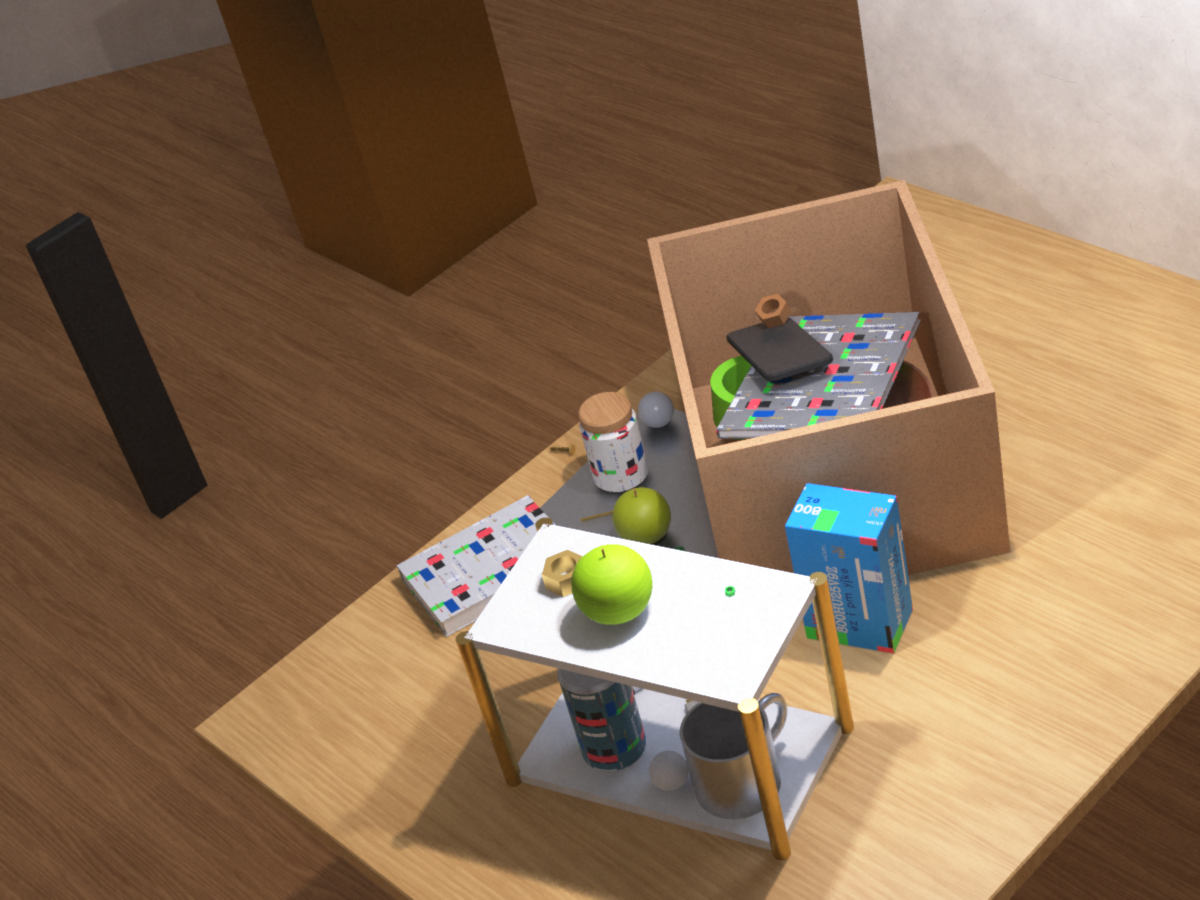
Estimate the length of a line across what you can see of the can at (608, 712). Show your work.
Real size ≈ 6.5 cm
Opposite edges: (572, 724), (636, 704)
Size in the image = √((636 - 572)² + (724 - 704)²) = 67 px
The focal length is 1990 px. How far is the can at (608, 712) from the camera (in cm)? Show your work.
Depth = focal length · real size / size in the image = 1990 · 6.5 / 67 = 193.1 cm
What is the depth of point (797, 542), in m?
1.966
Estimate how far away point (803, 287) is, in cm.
232.8
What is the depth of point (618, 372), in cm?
356.9
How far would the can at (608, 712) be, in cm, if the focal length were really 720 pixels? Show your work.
Depth = focal length · real size / size in the image = 720 · 6.5 / 67 = 69.9 cm
